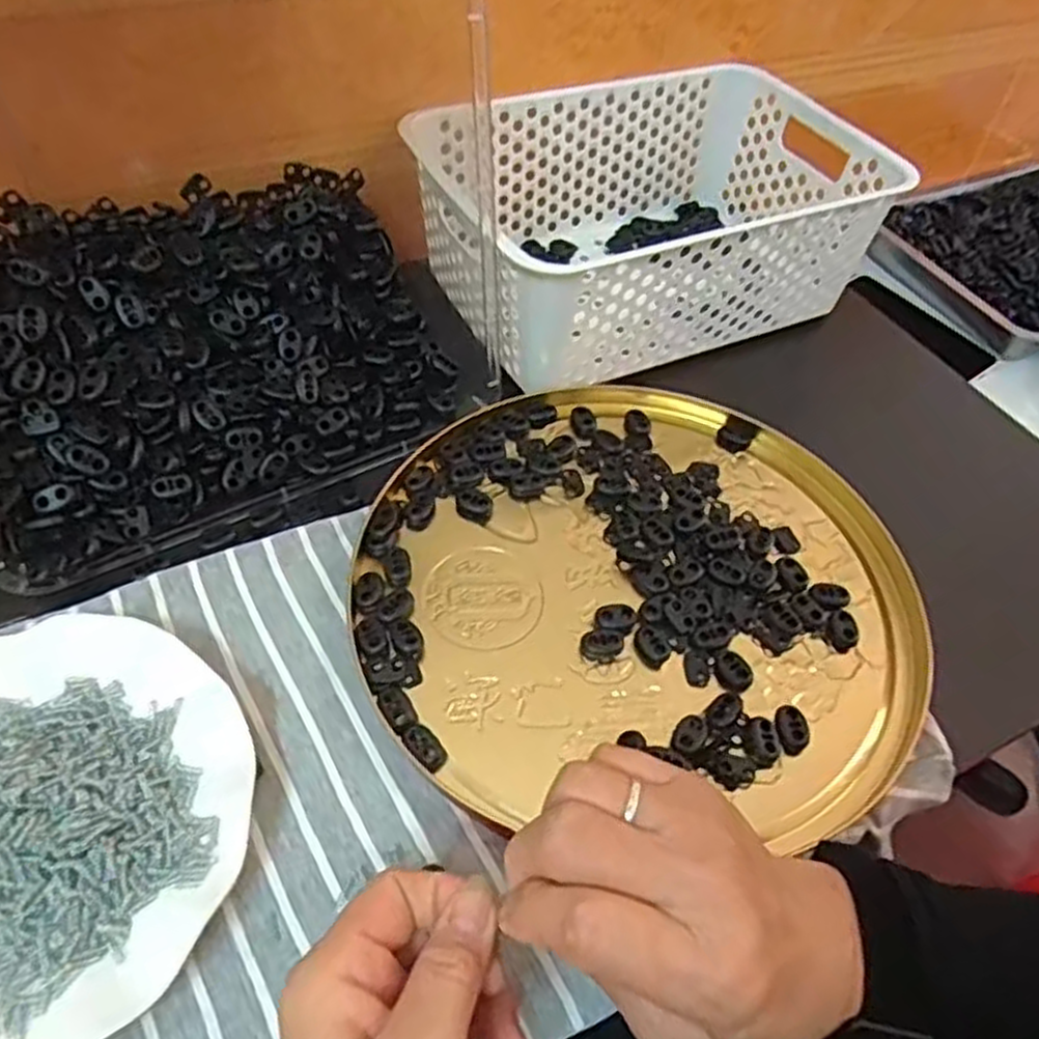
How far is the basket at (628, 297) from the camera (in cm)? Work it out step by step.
Opposite edges: (428, 258), (919, 183)
True size: about 35.9 cm
Size in pixels = sqrt((919 - 428)^2 + (258 - 183)^2) = 497 px
Focal length: about 810 px
Depth = focal length * true size / size in pixels = 810 * 35.9 / 497 = 58.5 cm
